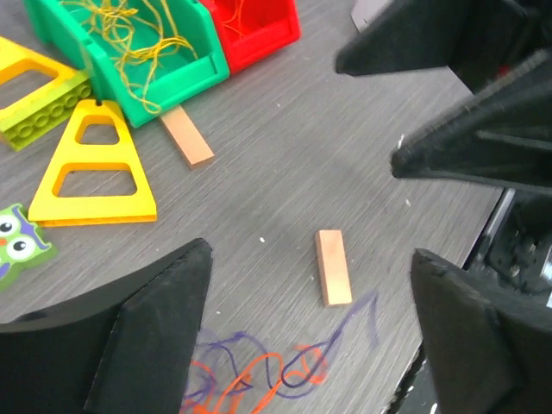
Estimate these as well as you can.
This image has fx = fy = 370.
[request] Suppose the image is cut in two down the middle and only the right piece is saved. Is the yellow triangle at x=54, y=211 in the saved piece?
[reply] No
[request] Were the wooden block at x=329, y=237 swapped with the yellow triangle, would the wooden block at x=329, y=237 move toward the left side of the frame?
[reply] Yes
